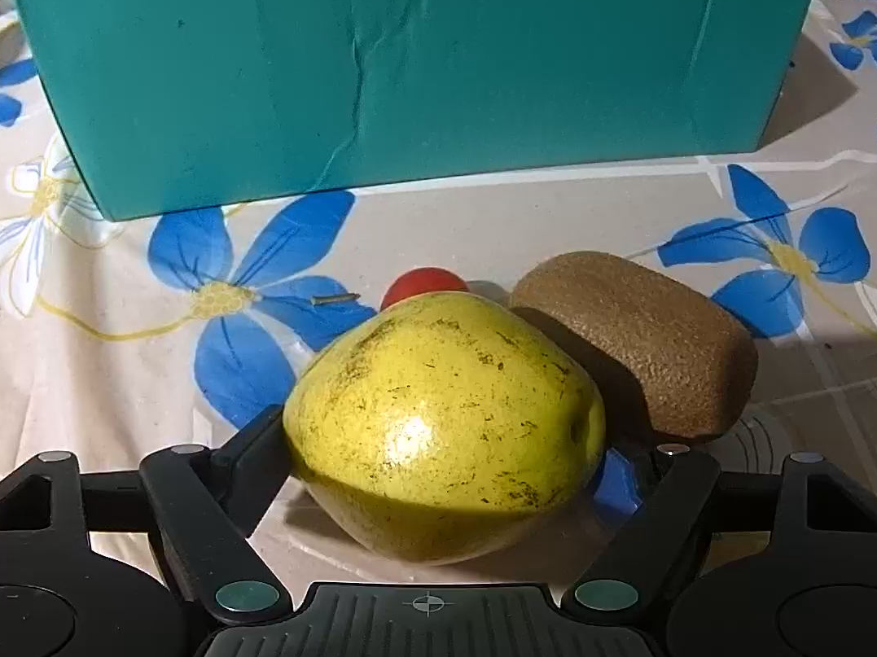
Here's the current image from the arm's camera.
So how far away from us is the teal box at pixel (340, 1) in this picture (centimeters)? 16.5 centimeters
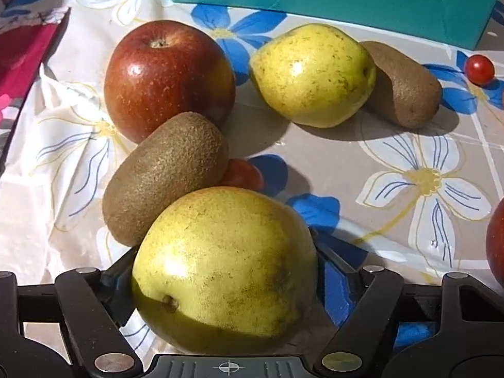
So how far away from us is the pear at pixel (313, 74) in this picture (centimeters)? 18.6 centimeters
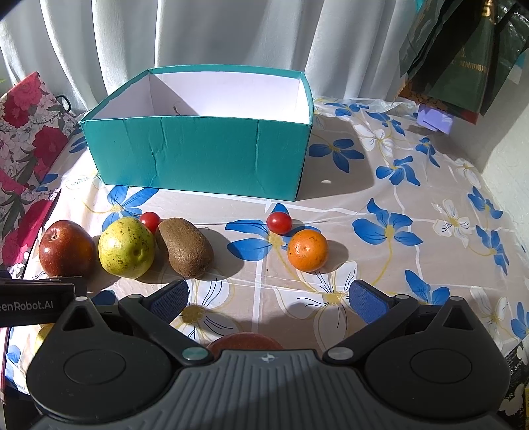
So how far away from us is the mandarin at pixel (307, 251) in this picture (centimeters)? 23.0 centimeters
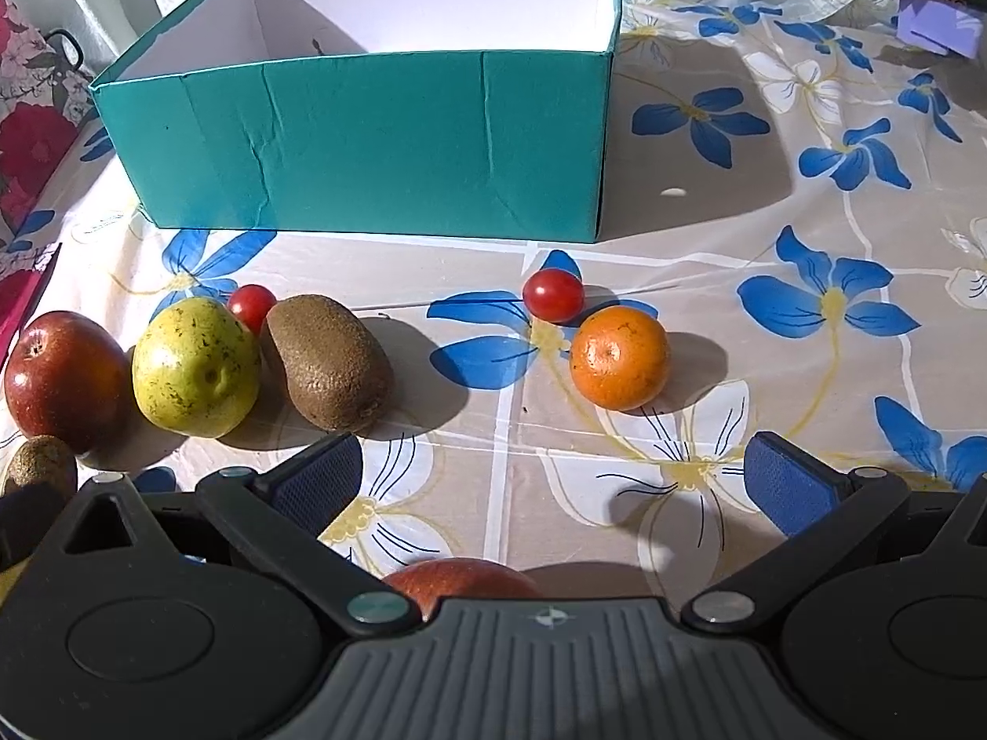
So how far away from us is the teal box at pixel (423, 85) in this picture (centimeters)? 23.9 centimeters
